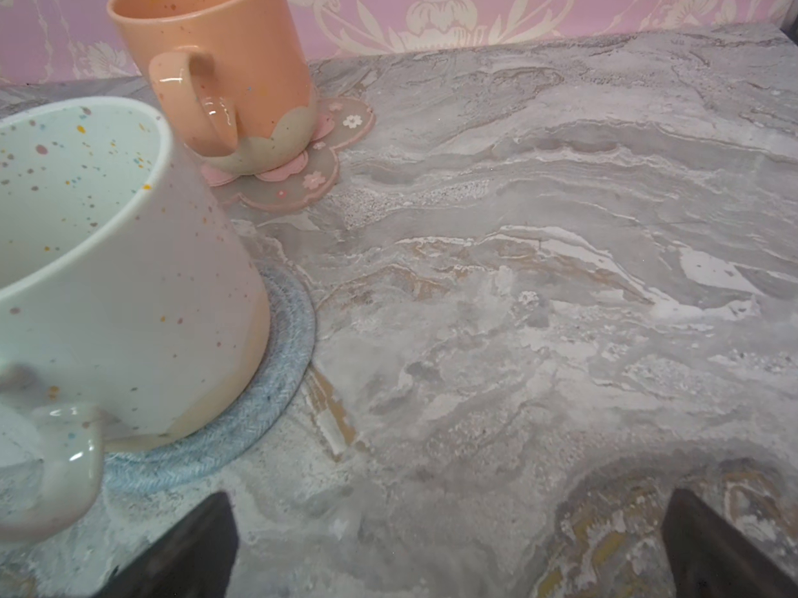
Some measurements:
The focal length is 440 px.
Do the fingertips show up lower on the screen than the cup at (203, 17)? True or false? True
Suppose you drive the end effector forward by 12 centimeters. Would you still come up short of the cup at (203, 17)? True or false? True
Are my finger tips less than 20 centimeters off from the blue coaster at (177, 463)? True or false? True
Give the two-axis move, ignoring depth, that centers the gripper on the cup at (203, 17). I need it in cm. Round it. 12 centimeters to the left, 10 centimeters up
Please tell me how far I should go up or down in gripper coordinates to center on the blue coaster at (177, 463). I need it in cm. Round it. 5 centimeters down
